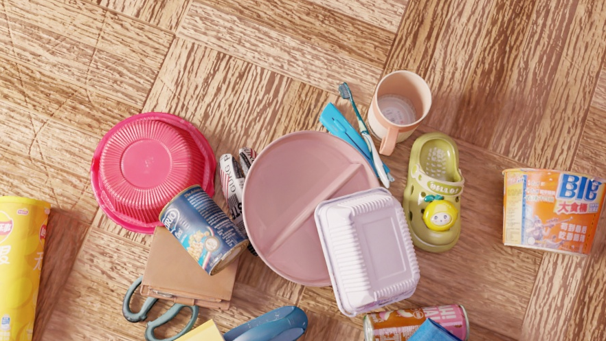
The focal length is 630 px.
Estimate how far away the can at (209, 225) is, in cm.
88.5
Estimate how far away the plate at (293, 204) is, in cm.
92.5
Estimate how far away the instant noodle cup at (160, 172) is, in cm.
94.1
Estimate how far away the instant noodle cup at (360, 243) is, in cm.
91.0
